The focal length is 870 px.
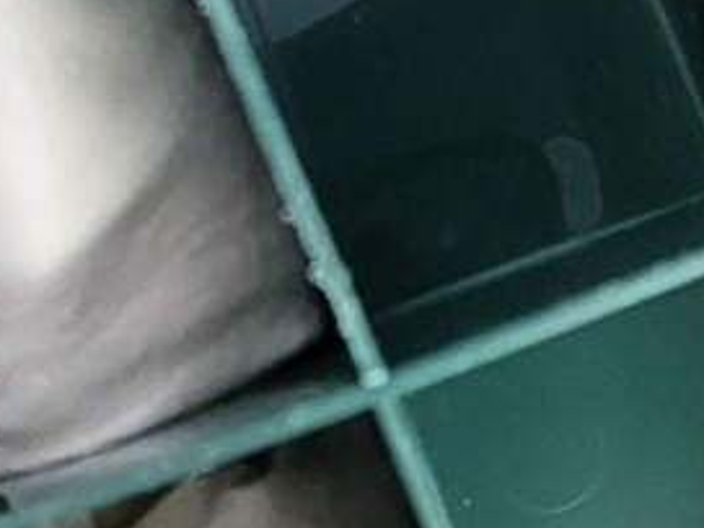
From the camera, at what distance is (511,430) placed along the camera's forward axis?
0.361 ft

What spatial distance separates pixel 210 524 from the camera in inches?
2.83

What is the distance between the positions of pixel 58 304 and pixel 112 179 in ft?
0.034

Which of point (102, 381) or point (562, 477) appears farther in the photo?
point (562, 477)

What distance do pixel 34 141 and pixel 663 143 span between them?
0.084 m

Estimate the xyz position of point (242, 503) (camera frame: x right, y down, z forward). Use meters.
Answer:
(-0.009, 0.020, 0.072)

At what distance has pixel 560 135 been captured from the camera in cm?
11.3

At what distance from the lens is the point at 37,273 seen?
0.209 feet

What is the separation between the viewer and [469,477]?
0.110 m

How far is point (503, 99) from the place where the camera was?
113 millimetres

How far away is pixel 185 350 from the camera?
0.068 metres

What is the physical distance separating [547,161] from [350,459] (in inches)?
2.14

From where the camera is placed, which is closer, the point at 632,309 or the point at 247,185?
the point at 247,185

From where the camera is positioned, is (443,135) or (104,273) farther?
(443,135)

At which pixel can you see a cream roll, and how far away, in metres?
[68, 71], 0.063 metres

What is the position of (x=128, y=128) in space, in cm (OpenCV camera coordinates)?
(-1.7, -1.0, 6.4)

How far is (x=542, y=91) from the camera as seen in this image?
0.372 feet

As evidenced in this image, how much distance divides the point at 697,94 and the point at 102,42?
8.2 centimetres
